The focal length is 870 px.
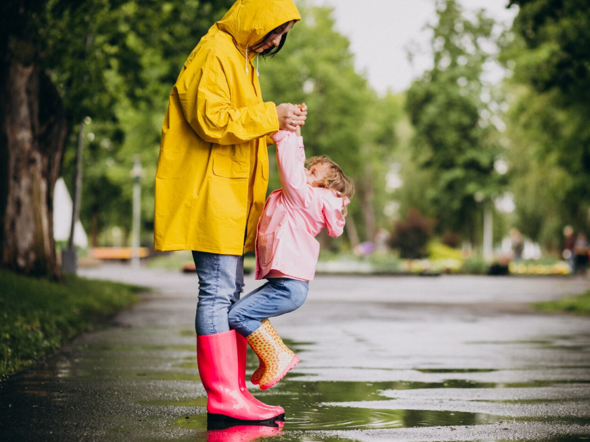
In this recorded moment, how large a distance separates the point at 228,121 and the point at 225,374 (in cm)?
129

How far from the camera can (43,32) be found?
13.6 m

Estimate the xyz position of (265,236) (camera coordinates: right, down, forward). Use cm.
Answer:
(-16, 8, 462)

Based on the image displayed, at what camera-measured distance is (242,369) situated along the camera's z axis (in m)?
4.64

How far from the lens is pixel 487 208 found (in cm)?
4964

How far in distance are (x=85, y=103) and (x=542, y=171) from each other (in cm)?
3024

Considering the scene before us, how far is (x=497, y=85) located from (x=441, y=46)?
393cm

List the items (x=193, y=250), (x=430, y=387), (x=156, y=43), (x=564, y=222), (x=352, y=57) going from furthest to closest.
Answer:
(x=352, y=57), (x=564, y=222), (x=156, y=43), (x=430, y=387), (x=193, y=250)

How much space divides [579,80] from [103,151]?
36.7ft

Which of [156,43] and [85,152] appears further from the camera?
[85,152]

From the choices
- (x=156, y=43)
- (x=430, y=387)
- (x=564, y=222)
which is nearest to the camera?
(x=430, y=387)

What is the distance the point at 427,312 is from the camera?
1435 cm

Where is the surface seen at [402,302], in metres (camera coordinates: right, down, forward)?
(2.17, 1.63, 17.45)

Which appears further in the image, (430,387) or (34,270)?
(34,270)

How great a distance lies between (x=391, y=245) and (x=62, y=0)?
1165 inches

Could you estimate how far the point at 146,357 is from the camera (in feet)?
24.4

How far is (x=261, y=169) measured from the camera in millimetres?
4683

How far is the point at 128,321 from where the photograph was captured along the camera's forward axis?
1122 centimetres

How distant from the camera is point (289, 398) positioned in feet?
17.5

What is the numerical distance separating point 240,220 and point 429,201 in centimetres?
4657

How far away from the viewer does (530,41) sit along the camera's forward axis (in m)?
24.4

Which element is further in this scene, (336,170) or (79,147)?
(79,147)

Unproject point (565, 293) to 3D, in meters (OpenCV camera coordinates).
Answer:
(7.00, 1.87, 22.42)
